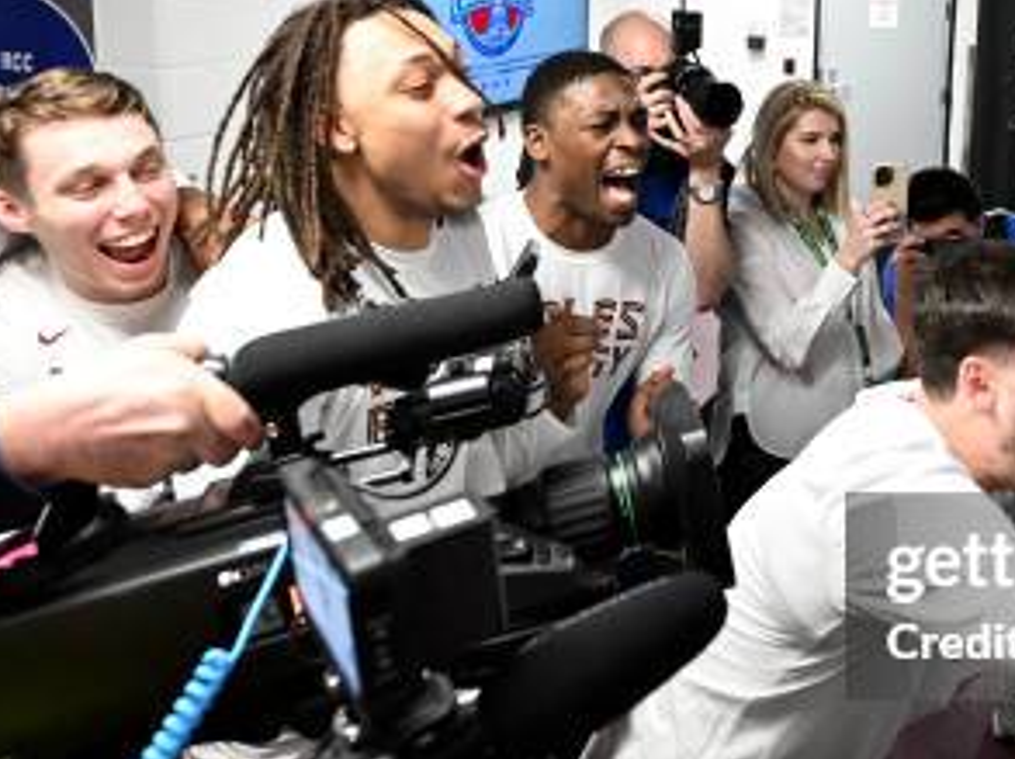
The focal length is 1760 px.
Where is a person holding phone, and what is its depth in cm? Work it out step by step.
Pixel: (798, 289)
Edge pixels: (732, 514), (819, 84)
Size in the image = sqrt((819 - 732)^2 + (514 - 84)^2) = 439 px
Actual size: about 72.8 cm
Depth = focal length * actual size / size in the image = 1760 * 72.8 / 439 = 291.9 cm
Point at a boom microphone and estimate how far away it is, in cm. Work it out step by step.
Pixel: (382, 344)
Edge pixels: (230, 382), (542, 303)
Size in the image = sqrt((542 - 230)^2 + (382 - 303)^2) = 322 px
Actual size: about 21.7 cm
Depth = focal length * actual size / size in the image = 1760 * 21.7 / 322 = 118.6 cm
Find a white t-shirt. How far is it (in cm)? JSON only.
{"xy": [798, 660], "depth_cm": 168.2}
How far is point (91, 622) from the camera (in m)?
1.062
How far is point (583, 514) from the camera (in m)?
1.306
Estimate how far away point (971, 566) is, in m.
1.635
